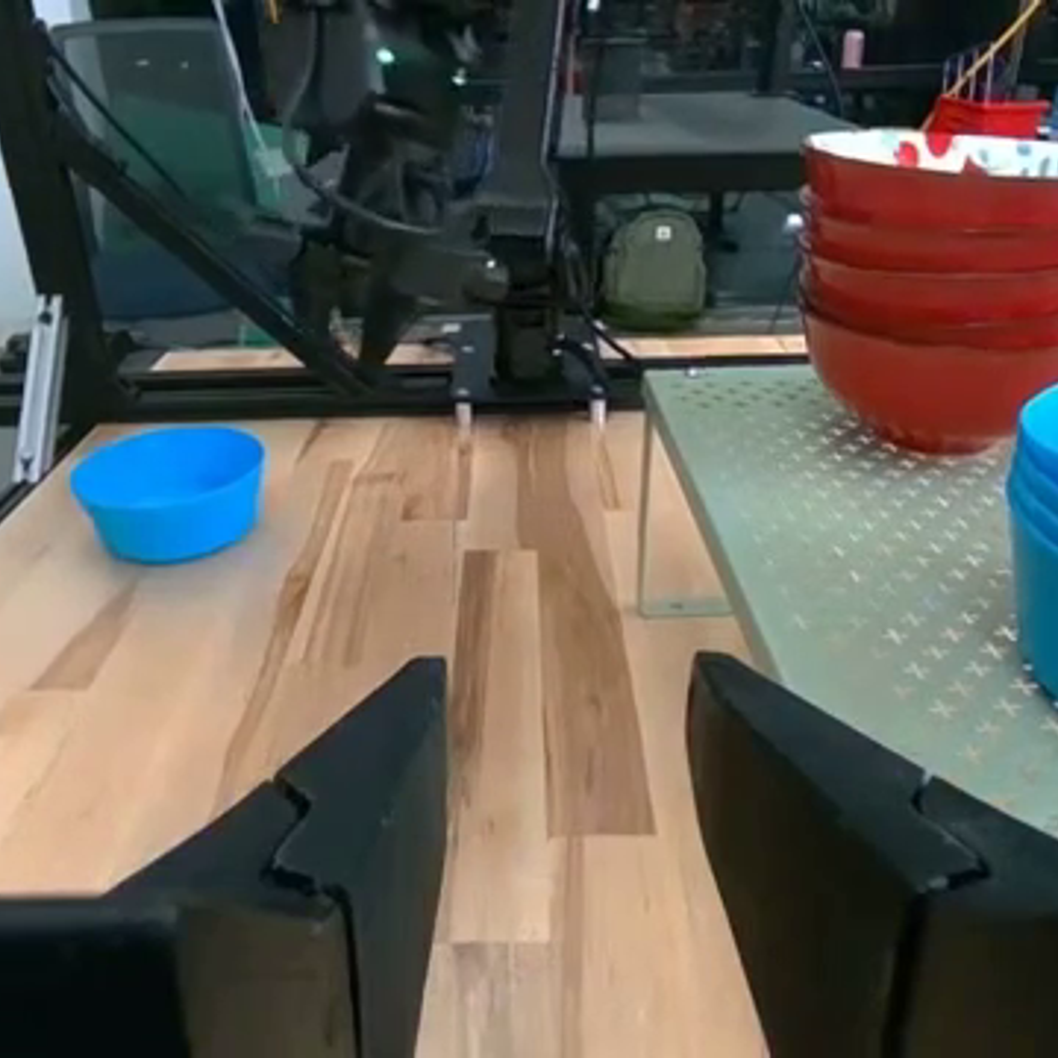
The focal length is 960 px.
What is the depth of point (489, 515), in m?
0.625
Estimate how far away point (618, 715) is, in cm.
44.7
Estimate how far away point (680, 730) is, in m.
0.437
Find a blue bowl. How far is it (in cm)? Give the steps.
Position in the image: (207, 504)
Edge pixels: (87, 509), (258, 481)
Size in the image = √((258 - 87)² + (509 - 481)²) = 173 px
True size ≈ 10.0 cm
Depth = focal length · true size / size in the image = 960 · 10.0 / 173 = 55.5 cm
